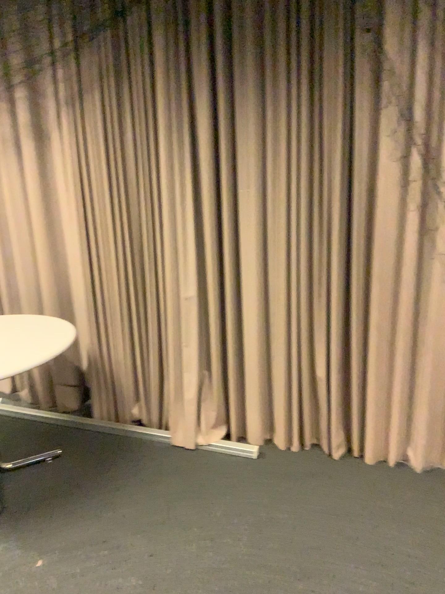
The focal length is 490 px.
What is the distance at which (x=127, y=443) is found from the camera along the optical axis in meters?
2.77

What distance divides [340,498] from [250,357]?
2.65 ft

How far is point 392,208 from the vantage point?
2.19 metres

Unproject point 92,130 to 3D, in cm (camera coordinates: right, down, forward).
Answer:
(-67, -84, 257)

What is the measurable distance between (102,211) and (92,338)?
76cm

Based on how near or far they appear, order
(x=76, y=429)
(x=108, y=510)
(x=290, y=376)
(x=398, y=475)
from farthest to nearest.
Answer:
1. (x=76, y=429)
2. (x=290, y=376)
3. (x=398, y=475)
4. (x=108, y=510)

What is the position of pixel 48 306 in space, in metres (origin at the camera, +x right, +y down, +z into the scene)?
(-1.08, 0.10, 3.09)

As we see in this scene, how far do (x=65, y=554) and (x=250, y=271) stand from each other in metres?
1.50

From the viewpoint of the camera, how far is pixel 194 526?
212 centimetres

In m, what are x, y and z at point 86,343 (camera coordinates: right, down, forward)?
(-0.82, 0.32, 2.96)

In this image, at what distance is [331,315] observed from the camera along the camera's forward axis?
2492 millimetres

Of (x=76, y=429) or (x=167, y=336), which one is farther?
(x=76, y=429)

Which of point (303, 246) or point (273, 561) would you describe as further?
point (303, 246)

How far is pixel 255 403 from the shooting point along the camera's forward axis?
2699mm

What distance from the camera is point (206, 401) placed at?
2.75 metres

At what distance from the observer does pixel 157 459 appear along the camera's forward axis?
2617mm

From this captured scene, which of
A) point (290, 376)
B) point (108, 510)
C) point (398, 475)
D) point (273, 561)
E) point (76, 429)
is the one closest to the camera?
point (273, 561)

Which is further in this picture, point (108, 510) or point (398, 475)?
point (398, 475)

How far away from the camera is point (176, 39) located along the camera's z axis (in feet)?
7.68

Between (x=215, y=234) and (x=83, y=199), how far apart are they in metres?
0.78

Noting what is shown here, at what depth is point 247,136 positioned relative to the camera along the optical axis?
235cm

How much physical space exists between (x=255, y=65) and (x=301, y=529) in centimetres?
205

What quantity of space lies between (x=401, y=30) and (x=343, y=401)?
176 cm
